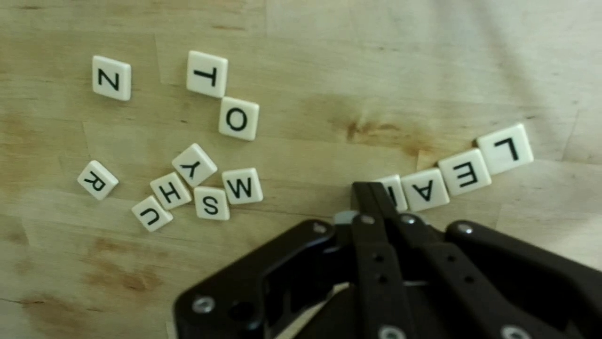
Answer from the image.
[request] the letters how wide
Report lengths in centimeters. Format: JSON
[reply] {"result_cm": 1.9}
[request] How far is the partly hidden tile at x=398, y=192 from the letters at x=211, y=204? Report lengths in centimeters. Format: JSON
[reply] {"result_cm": 10.0}
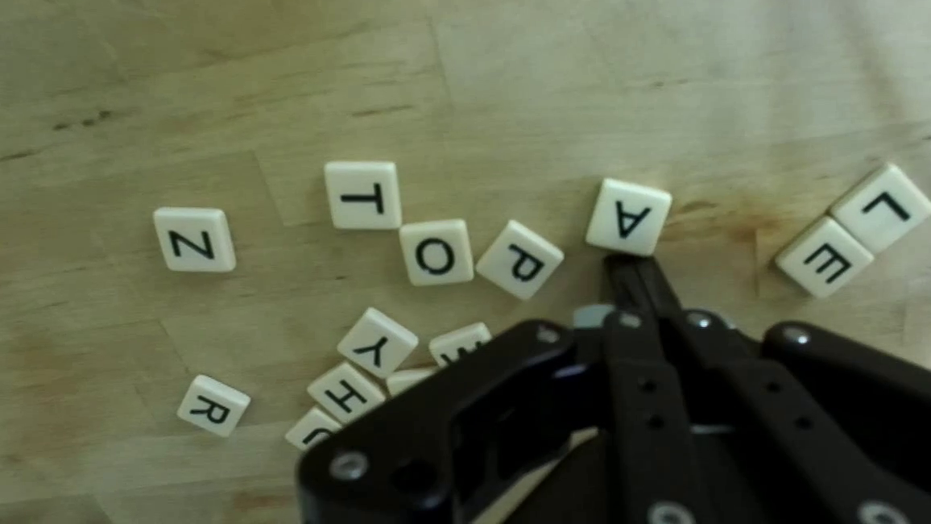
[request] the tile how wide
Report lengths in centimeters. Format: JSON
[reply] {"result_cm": 2.0}
